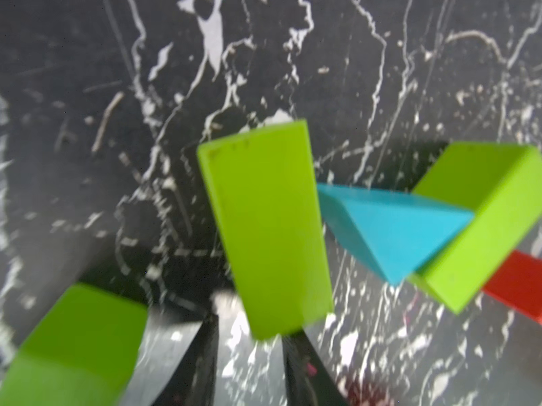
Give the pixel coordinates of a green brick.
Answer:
(264, 228)

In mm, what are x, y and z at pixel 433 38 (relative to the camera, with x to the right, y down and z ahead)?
(63, -60, 93)

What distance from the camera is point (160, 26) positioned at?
6.4cm

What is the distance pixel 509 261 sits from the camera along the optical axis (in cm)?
13.4

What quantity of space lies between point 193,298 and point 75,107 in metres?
0.074

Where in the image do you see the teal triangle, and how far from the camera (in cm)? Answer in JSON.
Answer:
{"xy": [391, 228], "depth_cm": 7.5}

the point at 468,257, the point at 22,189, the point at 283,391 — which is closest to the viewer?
the point at 22,189

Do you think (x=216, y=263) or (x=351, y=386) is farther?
(x=351, y=386)

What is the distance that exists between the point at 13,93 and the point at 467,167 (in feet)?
0.511

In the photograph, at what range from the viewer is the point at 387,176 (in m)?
0.103

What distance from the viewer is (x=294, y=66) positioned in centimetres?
7.9

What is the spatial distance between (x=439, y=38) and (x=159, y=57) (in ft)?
0.344

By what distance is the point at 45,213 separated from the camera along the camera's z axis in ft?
0.221

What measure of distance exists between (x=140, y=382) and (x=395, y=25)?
0.546 feet

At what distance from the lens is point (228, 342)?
101mm

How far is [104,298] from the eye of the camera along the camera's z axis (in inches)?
2.99

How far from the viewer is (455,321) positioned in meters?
0.146

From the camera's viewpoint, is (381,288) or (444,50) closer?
(444,50)

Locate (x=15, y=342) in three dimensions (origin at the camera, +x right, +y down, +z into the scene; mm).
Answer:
(-91, 47, 74)
